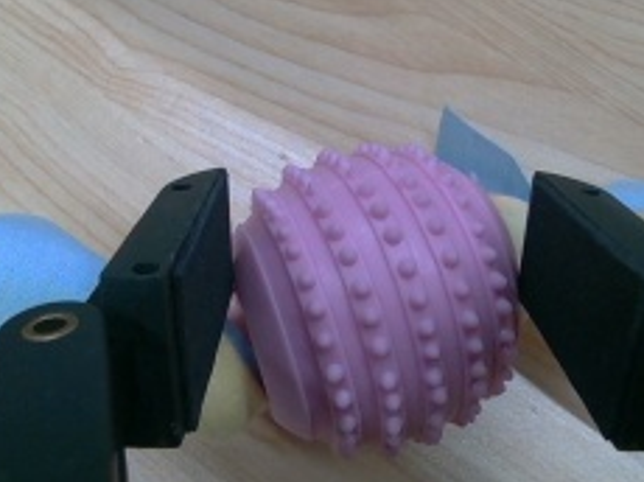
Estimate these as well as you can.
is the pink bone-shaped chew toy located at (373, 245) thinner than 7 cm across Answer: Yes.
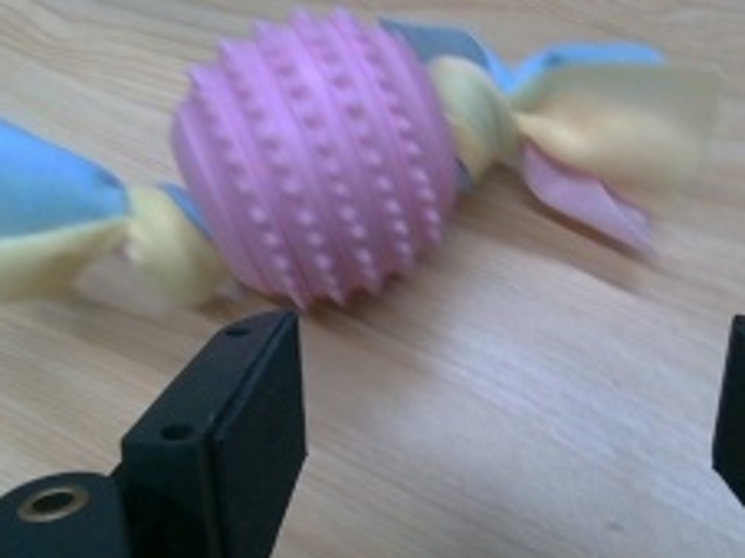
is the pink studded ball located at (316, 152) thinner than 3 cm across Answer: No.
